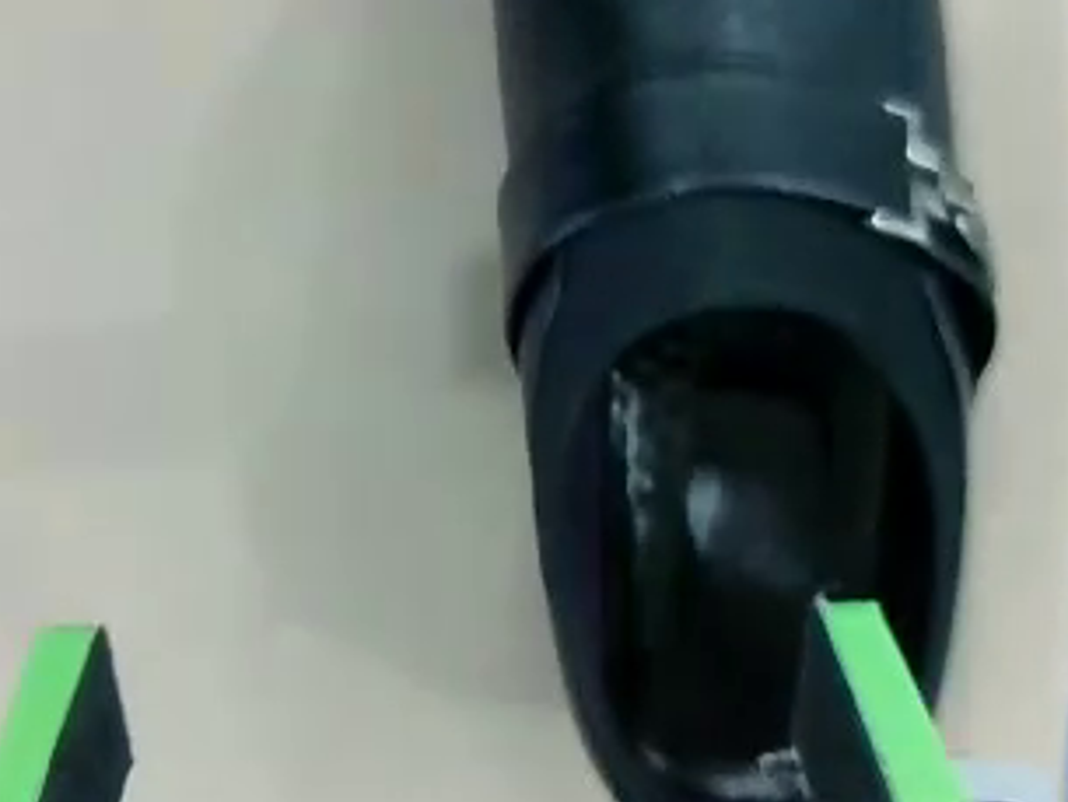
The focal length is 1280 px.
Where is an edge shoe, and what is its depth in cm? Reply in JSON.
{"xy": [723, 8], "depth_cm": 19.1}
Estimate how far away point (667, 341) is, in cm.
19.5
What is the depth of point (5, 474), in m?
0.300
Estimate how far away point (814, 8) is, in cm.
19.2
